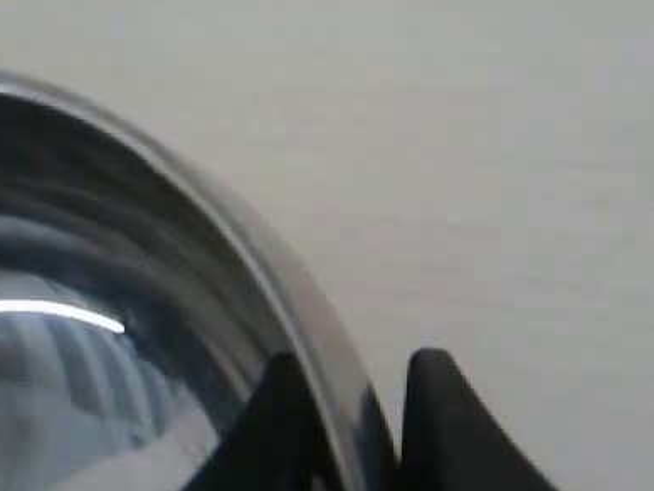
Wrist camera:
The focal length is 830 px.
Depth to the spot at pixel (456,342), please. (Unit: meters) 0.148 meters
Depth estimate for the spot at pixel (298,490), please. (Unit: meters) 0.091 meters
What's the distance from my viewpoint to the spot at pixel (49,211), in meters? 0.153 meters
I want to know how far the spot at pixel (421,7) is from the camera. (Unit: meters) 0.160 meters
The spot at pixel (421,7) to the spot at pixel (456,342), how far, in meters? 0.065 meters
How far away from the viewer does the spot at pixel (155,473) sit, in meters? 0.155 meters
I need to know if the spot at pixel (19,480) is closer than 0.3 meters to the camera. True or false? true
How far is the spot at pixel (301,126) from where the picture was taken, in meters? 0.165 meters
